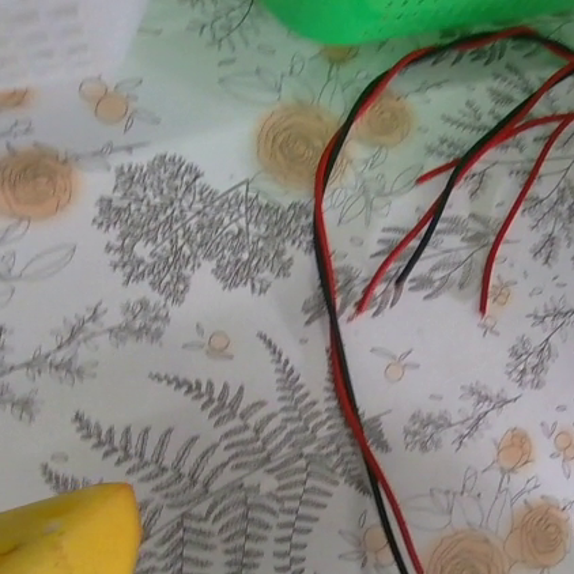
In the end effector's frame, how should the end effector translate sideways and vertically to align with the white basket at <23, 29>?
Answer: It's 9 centimeters to the left and 8 centimeters up.
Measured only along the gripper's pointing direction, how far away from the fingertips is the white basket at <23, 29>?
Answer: Roughly 9 centimeters.
